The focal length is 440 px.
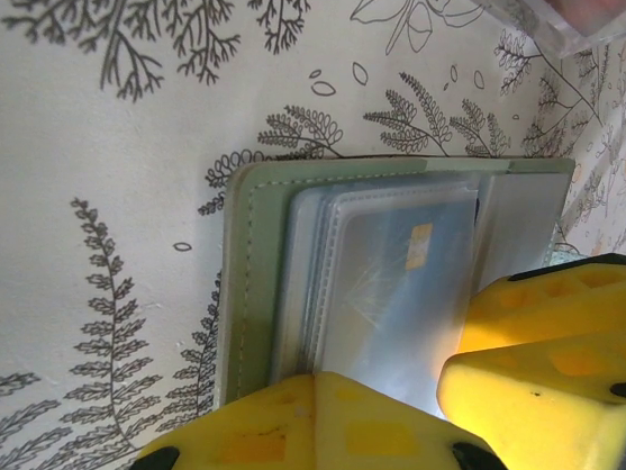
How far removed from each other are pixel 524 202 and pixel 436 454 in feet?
0.363

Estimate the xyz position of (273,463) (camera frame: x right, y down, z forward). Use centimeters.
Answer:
(-0.5, 3.2, 6.1)

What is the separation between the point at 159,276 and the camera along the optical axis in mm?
72

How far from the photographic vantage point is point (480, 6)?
0.359ft

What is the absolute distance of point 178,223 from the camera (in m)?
0.072

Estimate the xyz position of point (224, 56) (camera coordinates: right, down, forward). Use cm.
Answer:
(-1.4, -2.8, 6.8)

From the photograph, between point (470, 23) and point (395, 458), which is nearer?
point (395, 458)

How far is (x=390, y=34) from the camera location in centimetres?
9.1

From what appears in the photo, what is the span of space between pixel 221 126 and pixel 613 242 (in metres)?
0.303

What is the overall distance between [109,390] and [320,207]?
0.048 meters

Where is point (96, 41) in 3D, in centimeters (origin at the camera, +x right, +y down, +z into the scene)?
(-2.8, -2.5, 5.6)

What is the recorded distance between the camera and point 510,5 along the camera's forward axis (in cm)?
11.5

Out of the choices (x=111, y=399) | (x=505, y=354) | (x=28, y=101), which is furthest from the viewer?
(x=505, y=354)

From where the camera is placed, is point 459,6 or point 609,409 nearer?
point 609,409

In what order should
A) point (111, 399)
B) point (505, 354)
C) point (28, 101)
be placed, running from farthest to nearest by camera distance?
point (505, 354) → point (111, 399) → point (28, 101)

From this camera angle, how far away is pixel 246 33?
2.74 inches

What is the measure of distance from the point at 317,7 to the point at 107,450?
0.086 metres

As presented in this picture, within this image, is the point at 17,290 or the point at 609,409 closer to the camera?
the point at 17,290

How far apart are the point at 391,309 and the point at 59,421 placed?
0.070 m

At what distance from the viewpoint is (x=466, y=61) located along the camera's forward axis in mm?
113

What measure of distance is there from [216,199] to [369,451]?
4.8 cm

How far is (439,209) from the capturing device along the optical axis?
105 millimetres

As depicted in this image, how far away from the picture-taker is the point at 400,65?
0.316 ft
